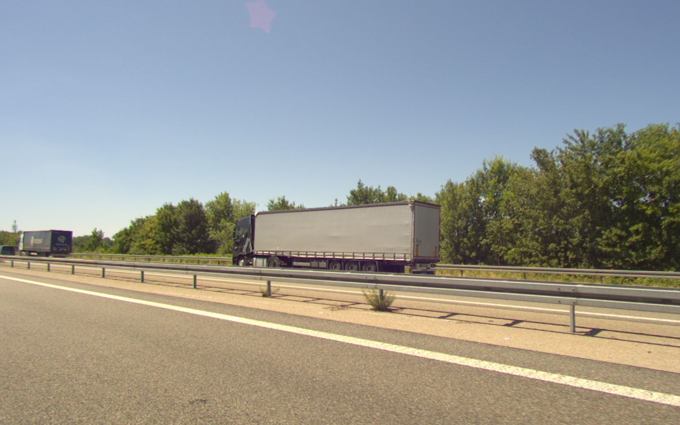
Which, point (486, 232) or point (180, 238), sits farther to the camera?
point (180, 238)

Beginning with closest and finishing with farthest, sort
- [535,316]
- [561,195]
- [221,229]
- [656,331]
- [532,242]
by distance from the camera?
[656,331], [535,316], [561,195], [532,242], [221,229]

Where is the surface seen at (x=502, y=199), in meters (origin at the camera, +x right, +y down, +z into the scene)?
(11.67, -0.88, 32.86)

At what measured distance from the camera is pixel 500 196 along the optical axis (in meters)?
33.9

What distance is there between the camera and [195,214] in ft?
205

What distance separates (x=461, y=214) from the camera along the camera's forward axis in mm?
23443

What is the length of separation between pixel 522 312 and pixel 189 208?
59.1 metres

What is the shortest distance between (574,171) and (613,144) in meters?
3.02

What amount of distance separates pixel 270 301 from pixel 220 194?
55.1 meters

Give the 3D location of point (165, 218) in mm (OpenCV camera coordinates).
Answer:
(-23884, 925, 64669)

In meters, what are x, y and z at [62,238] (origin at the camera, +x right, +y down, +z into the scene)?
(-37.73, 3.49, 64.85)

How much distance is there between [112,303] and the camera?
37.3 ft

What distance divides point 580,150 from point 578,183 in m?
1.85

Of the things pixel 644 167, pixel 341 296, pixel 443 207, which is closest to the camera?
pixel 341 296

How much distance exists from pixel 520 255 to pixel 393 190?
563 inches

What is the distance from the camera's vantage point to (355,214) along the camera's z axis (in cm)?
2628

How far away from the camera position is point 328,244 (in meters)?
27.4

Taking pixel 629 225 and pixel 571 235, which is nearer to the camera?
pixel 629 225

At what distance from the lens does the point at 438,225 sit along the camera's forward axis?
73.5 feet

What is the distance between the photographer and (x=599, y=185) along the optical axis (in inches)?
1011

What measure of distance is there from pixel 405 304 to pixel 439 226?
1242 centimetres

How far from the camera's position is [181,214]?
6446 cm

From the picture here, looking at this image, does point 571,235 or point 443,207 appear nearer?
point 443,207
